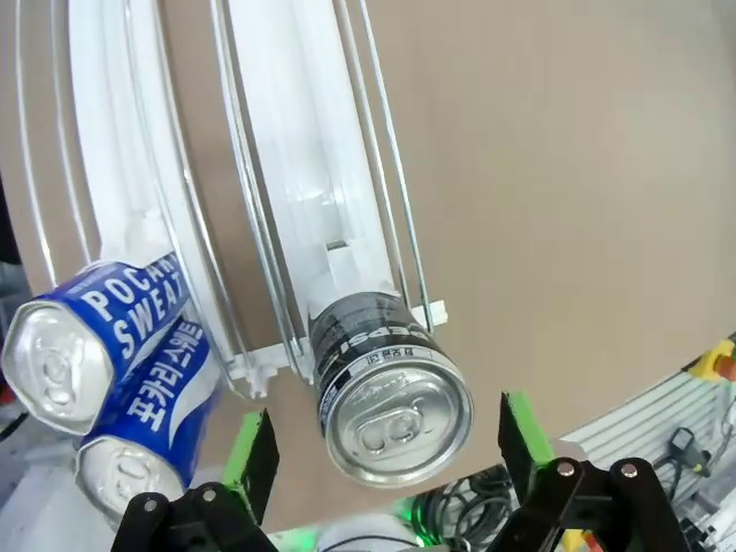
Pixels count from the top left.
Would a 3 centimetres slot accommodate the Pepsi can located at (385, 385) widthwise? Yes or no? no
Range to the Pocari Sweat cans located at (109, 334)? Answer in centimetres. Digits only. 12.6
